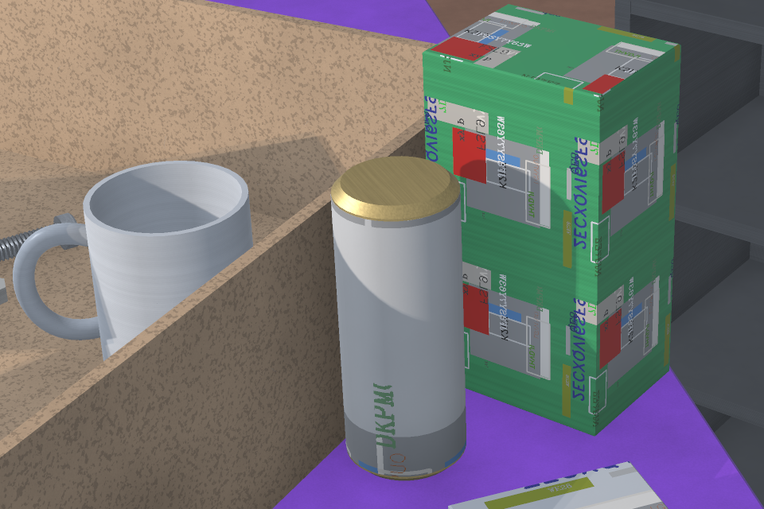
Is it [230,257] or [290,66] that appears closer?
[230,257]

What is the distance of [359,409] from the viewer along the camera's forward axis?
0.810m

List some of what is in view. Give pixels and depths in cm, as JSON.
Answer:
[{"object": "box", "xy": [560, 207], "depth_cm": 80.3}, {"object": "mug", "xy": [142, 260], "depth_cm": 84.5}]

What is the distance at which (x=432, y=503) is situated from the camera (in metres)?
0.808

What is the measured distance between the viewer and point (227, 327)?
0.747 metres

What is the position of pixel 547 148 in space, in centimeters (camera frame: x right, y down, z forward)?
(6.9, -4.4, 79.4)

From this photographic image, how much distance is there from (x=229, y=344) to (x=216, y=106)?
296 mm

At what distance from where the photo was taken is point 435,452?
0.815 meters

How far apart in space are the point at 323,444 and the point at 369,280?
99 millimetres

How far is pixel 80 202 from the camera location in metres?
1.062

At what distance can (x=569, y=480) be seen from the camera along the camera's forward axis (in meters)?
0.773

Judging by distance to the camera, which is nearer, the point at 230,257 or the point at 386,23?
the point at 230,257

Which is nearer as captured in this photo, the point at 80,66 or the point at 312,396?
the point at 312,396

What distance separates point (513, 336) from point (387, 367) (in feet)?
0.271

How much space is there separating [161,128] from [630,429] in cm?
34.1

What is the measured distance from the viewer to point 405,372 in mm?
792

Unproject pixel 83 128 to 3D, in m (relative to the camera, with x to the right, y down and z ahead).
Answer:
(-0.169, -0.072, 1.083)

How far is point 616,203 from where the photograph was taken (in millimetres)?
802
